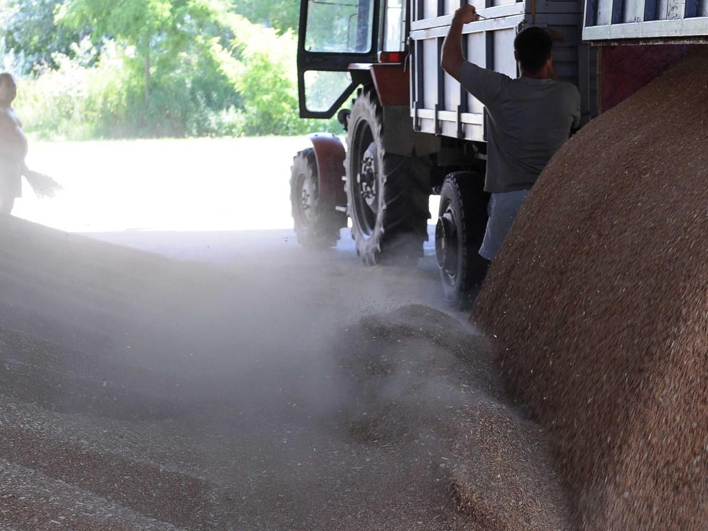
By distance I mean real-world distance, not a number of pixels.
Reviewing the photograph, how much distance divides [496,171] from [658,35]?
1751 mm

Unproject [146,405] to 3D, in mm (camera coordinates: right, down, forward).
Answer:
(-937, 629, 4789)

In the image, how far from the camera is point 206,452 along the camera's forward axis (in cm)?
418

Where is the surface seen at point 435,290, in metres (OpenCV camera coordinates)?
(0.62, 0.19, 8.03)

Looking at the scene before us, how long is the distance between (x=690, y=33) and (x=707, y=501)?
5.94 ft

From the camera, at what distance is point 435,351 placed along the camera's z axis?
489 cm

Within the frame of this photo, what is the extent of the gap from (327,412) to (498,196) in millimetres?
1931

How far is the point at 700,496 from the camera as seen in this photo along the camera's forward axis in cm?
336

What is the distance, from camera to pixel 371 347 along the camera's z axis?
17.9ft

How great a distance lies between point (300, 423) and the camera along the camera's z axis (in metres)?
4.63

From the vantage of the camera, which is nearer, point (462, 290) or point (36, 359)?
point (36, 359)

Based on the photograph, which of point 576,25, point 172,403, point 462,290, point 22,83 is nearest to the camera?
point 172,403

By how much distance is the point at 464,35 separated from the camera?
268 inches

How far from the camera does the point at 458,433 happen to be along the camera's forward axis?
389 centimetres

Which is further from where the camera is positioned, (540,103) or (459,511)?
(540,103)

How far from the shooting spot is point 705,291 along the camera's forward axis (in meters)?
3.22

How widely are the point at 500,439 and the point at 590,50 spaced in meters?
2.62

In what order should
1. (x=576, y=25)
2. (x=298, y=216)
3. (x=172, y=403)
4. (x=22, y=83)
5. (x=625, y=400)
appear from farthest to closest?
(x=22, y=83), (x=298, y=216), (x=576, y=25), (x=172, y=403), (x=625, y=400)

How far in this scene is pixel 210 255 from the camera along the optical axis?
10019 millimetres

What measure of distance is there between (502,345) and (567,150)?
100cm

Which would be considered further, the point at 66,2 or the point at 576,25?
the point at 66,2

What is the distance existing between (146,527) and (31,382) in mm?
1583

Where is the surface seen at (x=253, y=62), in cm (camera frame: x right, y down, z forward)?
(-310, -624, 3264)
